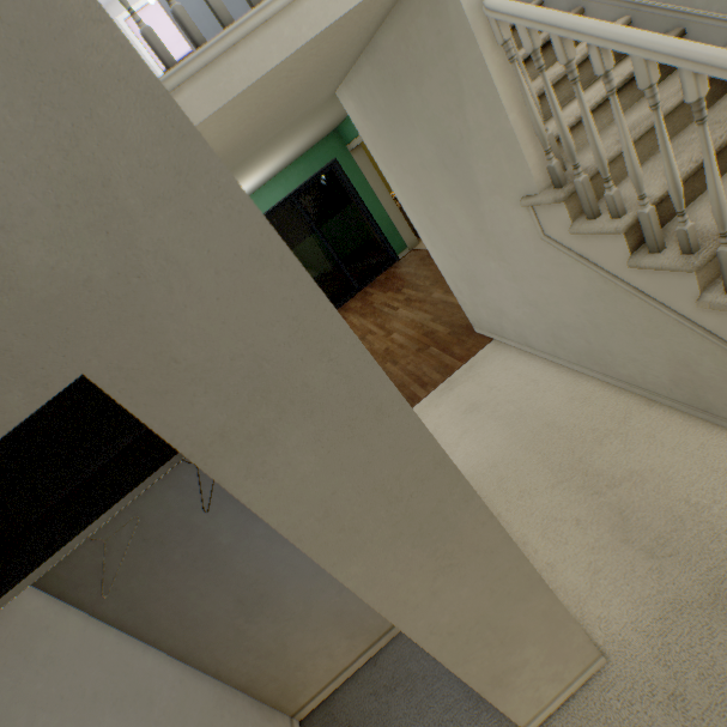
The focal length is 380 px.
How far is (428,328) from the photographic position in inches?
186

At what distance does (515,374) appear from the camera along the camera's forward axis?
3197 millimetres

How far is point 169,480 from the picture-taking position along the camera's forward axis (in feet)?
5.02

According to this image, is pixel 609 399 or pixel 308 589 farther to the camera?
pixel 609 399

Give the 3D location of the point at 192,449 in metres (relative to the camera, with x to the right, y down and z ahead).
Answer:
(-0.35, 0.18, 0.80)

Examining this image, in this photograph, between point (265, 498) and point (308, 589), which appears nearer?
point (265, 498)

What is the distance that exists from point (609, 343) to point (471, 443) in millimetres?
1169

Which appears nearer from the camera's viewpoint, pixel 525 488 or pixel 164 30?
pixel 525 488

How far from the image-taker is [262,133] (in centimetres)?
242

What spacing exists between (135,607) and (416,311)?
4385 millimetres

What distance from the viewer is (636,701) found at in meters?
1.47

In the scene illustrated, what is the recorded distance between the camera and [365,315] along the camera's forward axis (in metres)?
6.36

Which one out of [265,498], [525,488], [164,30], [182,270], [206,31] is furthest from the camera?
[164,30]

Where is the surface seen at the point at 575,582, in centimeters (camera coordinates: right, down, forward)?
(103, 107, 186)

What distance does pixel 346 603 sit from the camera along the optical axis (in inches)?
79.1

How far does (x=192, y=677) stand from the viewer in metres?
1.79

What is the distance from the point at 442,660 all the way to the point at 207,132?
2156mm

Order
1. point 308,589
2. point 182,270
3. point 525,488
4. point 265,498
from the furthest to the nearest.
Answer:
1. point 525,488
2. point 308,589
3. point 265,498
4. point 182,270

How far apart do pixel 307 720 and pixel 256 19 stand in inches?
130

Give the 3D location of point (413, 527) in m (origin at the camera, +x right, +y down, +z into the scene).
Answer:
(0.14, 0.45, 1.05)

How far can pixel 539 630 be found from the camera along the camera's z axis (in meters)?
1.38

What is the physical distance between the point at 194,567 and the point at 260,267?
152cm

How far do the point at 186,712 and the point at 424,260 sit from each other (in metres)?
6.29
